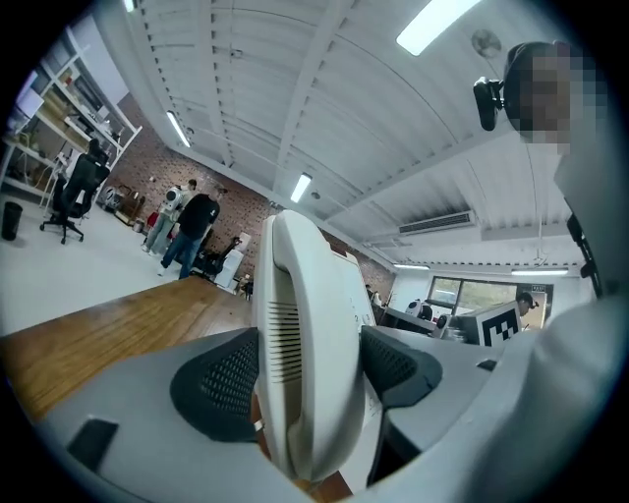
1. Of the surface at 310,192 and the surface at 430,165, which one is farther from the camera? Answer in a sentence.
The surface at 310,192 is deeper.
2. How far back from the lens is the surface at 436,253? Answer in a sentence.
It's about 3.29 m away.
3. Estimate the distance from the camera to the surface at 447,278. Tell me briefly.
3.52 m, roughly.
